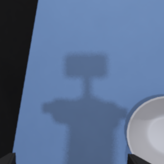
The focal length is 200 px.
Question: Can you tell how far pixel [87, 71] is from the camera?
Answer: 392 millimetres.

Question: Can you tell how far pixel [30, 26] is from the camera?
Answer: 852 millimetres.

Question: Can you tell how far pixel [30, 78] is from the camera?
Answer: 415 millimetres.

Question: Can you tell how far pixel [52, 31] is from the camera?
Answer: 419 millimetres.

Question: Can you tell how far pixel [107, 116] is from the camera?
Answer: 373 millimetres.

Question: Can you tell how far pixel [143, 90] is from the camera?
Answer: 367 millimetres.

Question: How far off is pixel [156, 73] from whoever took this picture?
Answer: 367 millimetres.

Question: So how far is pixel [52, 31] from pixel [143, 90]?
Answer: 221 millimetres.

